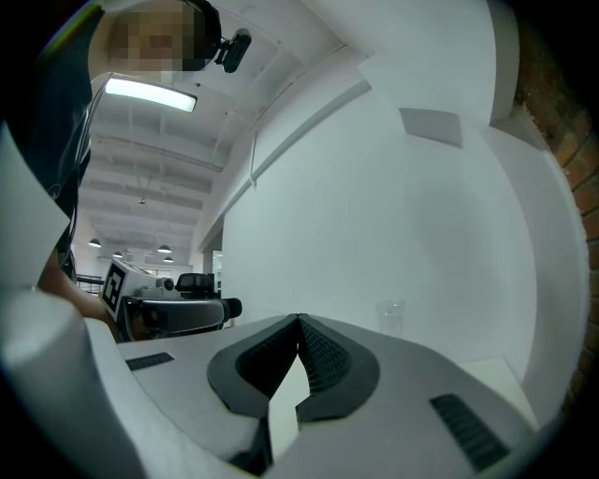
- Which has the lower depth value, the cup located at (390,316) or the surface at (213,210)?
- the cup located at (390,316)
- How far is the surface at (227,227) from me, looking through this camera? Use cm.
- 182.3 centimeters
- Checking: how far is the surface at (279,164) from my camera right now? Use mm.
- 1084 millimeters
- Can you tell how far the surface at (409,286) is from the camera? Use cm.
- 40.2 centimeters
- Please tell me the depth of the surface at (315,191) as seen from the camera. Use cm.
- 76.5 centimeters
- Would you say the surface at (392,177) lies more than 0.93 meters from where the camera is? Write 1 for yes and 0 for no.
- 0
